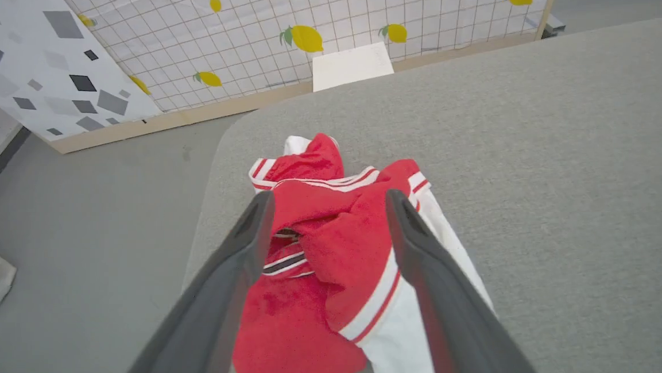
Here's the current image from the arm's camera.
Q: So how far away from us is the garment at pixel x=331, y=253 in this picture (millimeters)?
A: 169
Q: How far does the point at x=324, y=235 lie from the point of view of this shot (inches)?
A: 6.8
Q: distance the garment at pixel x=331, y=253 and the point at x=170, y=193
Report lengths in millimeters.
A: 859
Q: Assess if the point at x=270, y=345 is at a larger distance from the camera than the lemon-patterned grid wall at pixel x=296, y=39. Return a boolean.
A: False
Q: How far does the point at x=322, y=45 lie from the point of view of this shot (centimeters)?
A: 81.2
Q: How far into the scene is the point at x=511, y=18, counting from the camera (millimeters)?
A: 786
